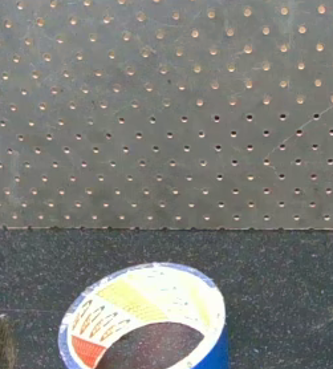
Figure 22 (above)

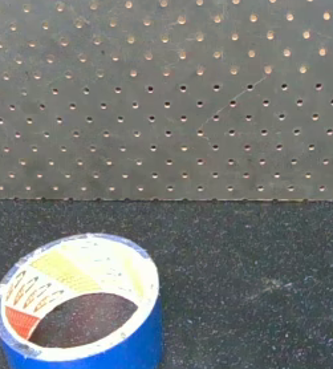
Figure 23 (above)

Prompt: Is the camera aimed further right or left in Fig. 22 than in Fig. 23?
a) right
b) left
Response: b

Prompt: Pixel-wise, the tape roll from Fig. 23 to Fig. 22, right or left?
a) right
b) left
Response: a

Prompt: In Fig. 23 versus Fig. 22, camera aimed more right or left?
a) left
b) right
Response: b

